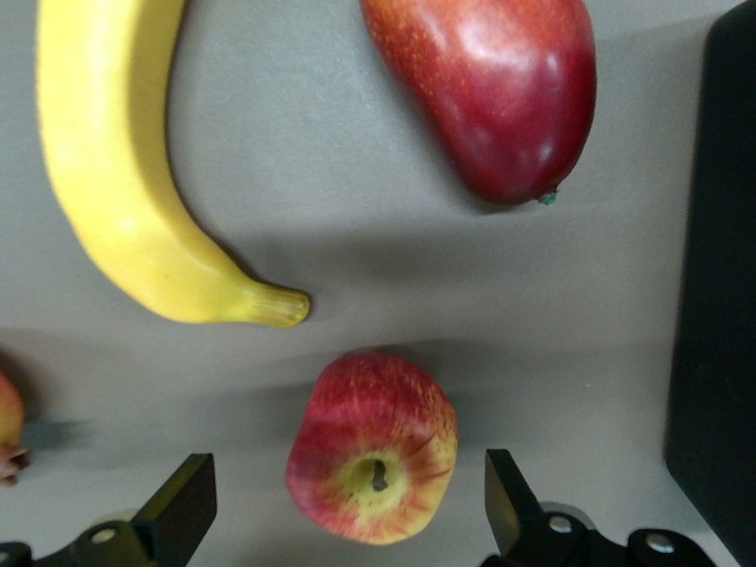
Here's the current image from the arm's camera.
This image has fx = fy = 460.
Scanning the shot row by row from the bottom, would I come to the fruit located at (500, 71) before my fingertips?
No.
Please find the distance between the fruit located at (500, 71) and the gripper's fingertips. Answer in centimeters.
Roughly 13.9cm.
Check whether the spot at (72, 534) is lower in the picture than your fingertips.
Yes.
